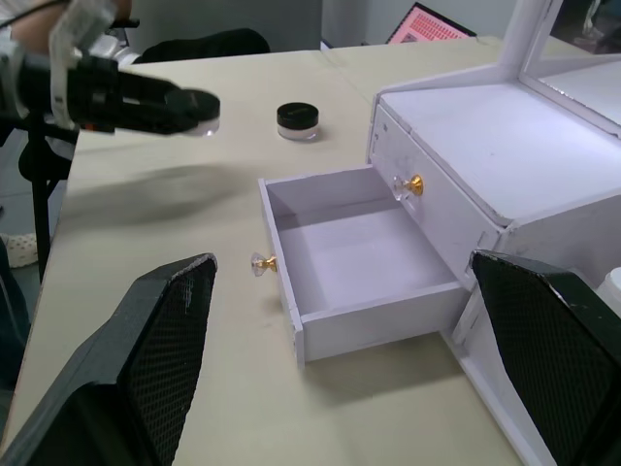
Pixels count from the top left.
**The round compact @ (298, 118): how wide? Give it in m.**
Just about 0.052m.

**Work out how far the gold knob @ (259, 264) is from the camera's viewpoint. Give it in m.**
The gold knob @ (259, 264) sits about 0.287m away.

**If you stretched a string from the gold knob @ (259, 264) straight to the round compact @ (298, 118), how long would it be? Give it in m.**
Around 0.256m, point to point.

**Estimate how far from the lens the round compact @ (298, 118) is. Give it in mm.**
Approximately 480mm.

